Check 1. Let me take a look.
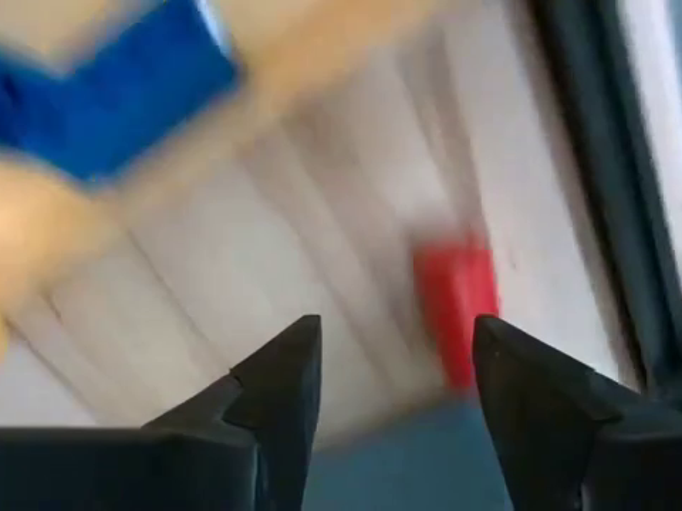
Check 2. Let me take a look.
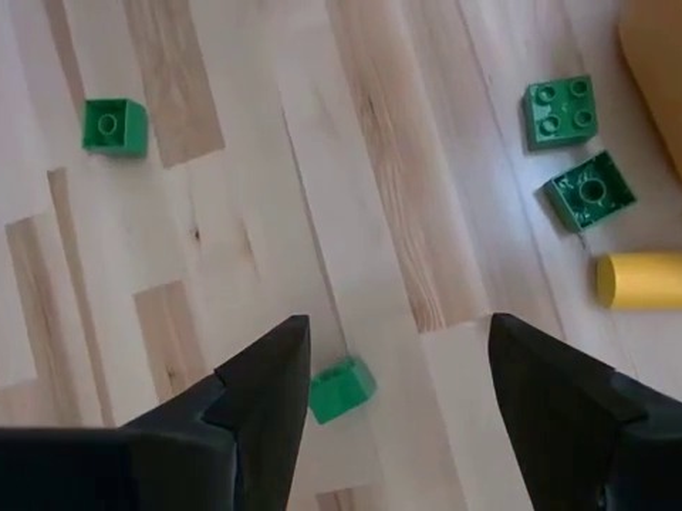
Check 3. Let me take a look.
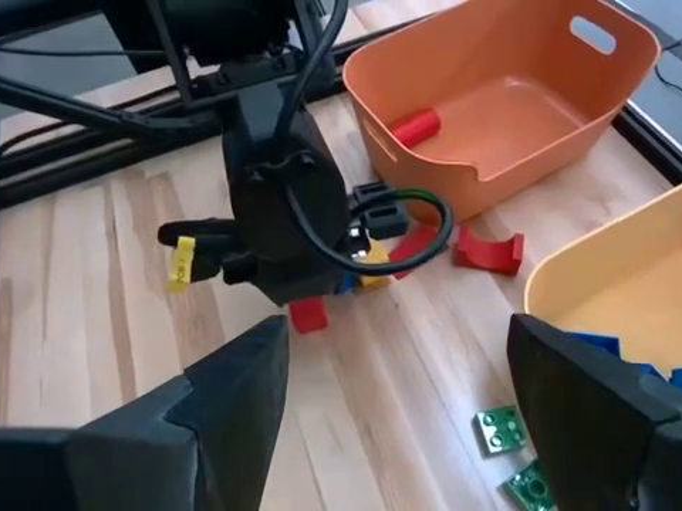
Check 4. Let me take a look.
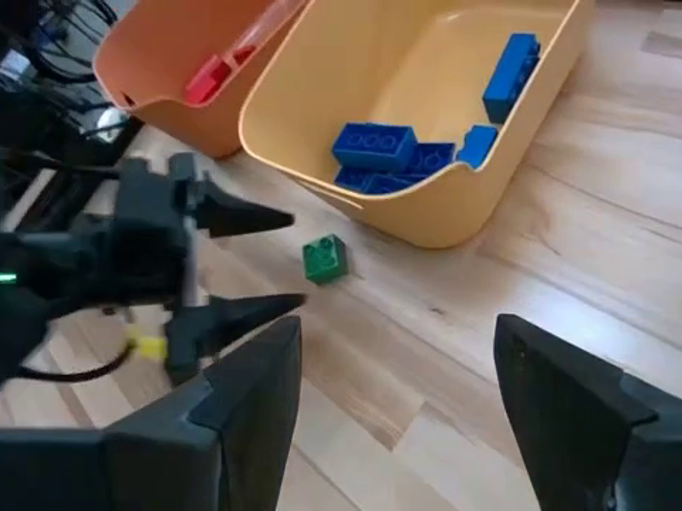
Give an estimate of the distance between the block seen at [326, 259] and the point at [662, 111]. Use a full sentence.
The distance of the block seen at [326, 259] from the point at [662, 111] is about 272 mm.
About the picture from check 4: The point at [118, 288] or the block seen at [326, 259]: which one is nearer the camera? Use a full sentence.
Of the two, the point at [118, 288] and the block seen at [326, 259], the one nearest the camera is the point at [118, 288].
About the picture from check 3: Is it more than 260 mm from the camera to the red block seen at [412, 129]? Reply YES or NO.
YES
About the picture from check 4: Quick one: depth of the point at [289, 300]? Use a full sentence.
The picture puts the point at [289, 300] at a depth of 341 mm.
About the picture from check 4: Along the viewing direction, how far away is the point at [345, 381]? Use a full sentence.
The point at [345, 381] sits 358 mm from the camera.
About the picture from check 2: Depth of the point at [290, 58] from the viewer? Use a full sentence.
The point at [290, 58] appears at a camera distance of 292 mm.
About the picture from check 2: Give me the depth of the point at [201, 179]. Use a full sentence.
In camera coordinates, the point at [201, 179] has a depth of 302 mm.
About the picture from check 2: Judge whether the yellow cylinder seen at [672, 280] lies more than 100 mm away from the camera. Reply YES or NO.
YES
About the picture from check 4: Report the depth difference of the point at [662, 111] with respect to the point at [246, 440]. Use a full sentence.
With the point at [246, 440] set to zero depth, the point at [662, 111] sits at 251 mm.
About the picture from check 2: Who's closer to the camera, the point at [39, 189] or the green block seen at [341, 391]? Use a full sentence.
Looking at the point at [39, 189] and the green block seen at [341, 391], the camera sits closer to the green block seen at [341, 391].
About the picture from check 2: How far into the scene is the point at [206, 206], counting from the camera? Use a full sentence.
Along the camera's viewing axis, the point at [206, 206] is 301 mm out.
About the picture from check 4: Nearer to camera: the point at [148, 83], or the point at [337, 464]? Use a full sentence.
Of the two, the point at [148, 83] and the point at [337, 464], the one nearest the camera is the point at [337, 464].
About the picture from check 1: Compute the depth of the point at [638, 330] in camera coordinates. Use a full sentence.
The distance from the camera to the point at [638, 330] is 216 mm.
